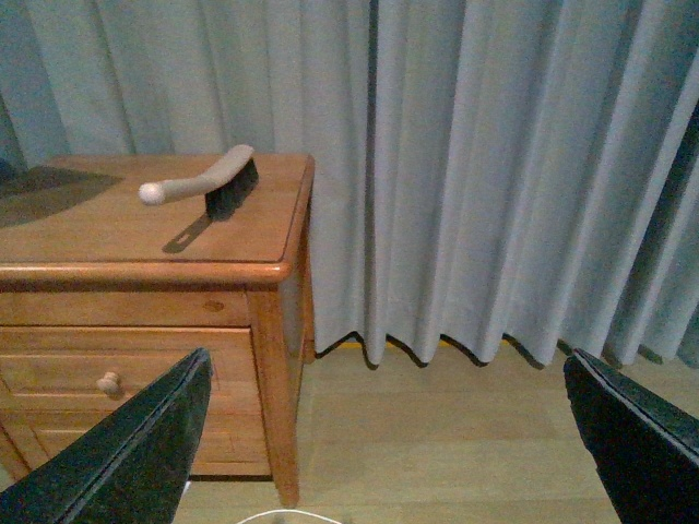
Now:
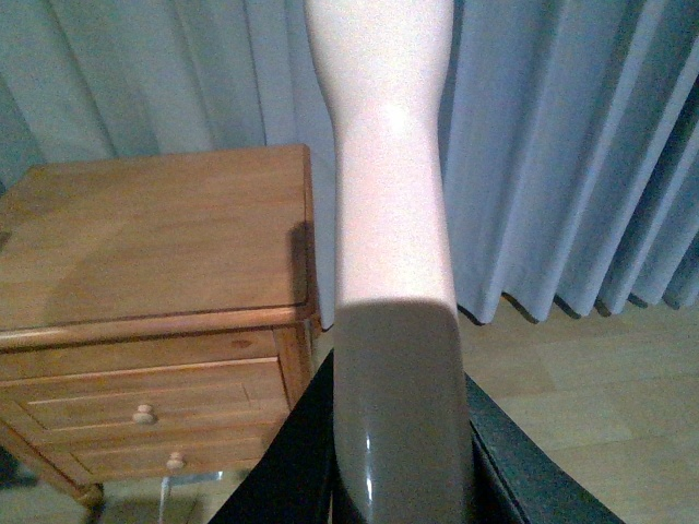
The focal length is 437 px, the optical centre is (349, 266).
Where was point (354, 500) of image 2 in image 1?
moved
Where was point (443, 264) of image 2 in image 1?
moved
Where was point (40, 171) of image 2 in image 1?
[61, 159]
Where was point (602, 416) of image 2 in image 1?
hidden
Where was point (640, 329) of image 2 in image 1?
[653, 384]
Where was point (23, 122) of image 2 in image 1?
[53, 113]
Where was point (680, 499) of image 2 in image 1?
out of view
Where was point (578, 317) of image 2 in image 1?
hidden
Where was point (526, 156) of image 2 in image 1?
[525, 181]
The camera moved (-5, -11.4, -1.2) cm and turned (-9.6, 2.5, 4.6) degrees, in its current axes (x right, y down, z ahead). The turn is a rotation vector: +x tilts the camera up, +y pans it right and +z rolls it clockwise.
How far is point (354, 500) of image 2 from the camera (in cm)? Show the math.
Match in image 1: it moved, so can't triangulate
Depth by eye ≈ 6.7 cm
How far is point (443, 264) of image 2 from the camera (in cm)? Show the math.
Match in image 1: it moved, so can't triangulate
Depth by eye ≈ 8.2 cm
